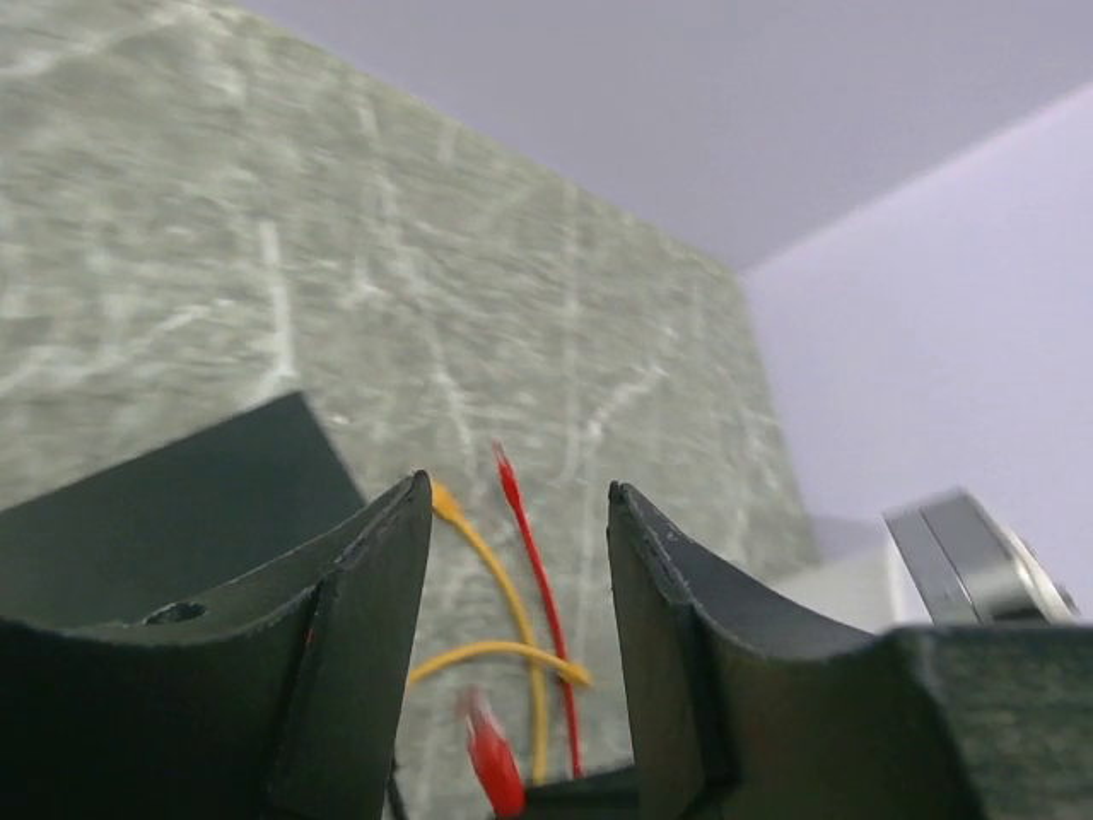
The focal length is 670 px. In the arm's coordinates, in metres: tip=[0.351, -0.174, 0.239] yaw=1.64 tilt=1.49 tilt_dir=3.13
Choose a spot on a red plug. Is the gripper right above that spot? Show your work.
Red plug: pixel (490, 755)
Spot straight below the gripper: (167, 654)
Offset right in the image: about 0.058 m
Offset up in the image: about -0.044 m
Image right, in the arm's axes = (cos(yaw), sin(yaw)) = (cos(1.64), sin(1.64)) = (-0.069, 0.998)
Image up, in the arm's axes = (-sin(yaw), cos(yaw)) = (-0.998, -0.069)
Move = offset right * image right + offset up * image up = 0.058 * (-0.069, 0.998) + (-0.044) * (-0.998, -0.069) = (0.040, 0.061) m
New position = tip + move = (0.351, -0.174) + (0.040, 0.061) = (0.391, -0.113) m
Distance to move = sqrt(0.040^2 + 0.061^2) = 0.073 m
Lined up (within 0.02 m)? 0.073 >= 0.02, so no
